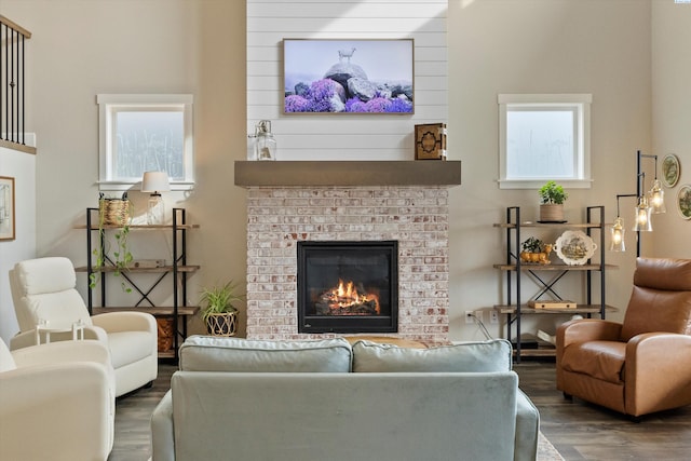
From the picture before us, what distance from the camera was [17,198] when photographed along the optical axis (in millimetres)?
5266

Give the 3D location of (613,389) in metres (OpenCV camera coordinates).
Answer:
(1.75, 1.04, 3.81)

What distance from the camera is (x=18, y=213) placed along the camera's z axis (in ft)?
17.4

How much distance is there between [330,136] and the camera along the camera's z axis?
5.33m

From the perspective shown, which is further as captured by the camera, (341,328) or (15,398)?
(341,328)

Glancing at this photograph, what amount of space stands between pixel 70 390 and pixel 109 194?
3.18 m

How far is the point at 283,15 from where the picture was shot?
209 inches

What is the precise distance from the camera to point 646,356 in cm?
371

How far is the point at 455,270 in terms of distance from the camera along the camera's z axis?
567 cm

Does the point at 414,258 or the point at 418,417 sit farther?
the point at 414,258

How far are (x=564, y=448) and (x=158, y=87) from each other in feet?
15.1

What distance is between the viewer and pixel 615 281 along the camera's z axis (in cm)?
569

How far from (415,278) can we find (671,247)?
2.41m

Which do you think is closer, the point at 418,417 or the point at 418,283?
the point at 418,417

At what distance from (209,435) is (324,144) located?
3496 millimetres

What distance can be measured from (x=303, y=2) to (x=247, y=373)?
4.01 metres

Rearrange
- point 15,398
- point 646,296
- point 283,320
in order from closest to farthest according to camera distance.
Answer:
point 15,398
point 646,296
point 283,320

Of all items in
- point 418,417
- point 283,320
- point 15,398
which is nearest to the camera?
point 418,417

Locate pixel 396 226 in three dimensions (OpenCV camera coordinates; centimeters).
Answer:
(46, -4, 526)

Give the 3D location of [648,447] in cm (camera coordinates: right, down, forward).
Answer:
(173, 124, 334)

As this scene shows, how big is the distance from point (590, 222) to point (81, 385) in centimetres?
466

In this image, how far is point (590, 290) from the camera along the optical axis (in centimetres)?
564

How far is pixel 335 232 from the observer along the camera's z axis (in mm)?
5250
